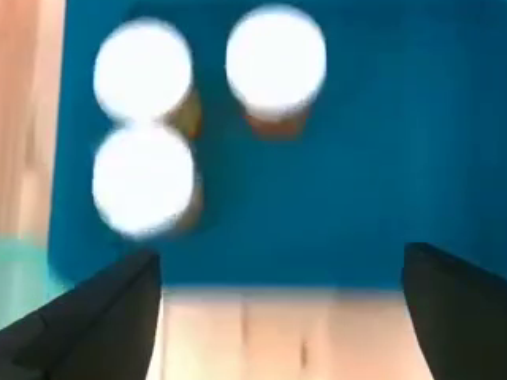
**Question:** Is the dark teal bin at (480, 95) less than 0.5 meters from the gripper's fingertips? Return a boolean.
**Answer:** True

